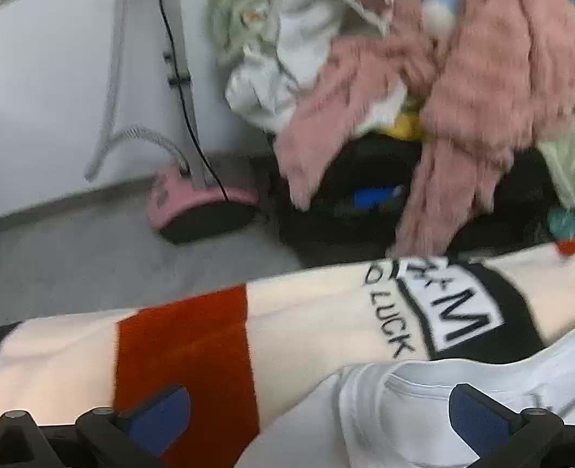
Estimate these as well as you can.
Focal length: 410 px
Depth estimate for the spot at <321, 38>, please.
about 63.2 cm
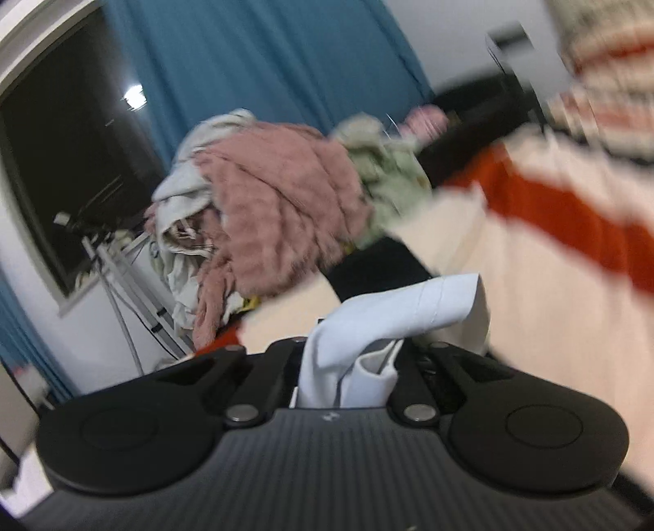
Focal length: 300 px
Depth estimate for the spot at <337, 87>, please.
about 130.2 cm
